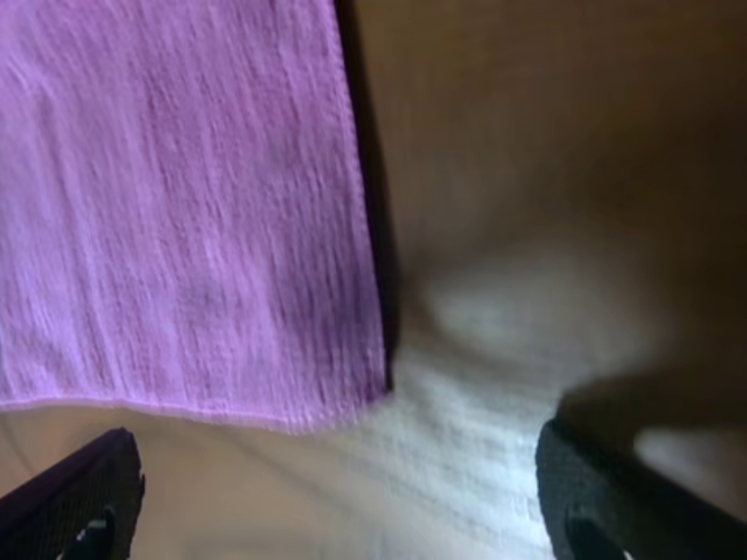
lateral and vertical TCP move to the cloth at (133,196)	left 66 millimeters, then up 26 millimeters
axial distance tip to the cloth at (133,196)	91 millimeters
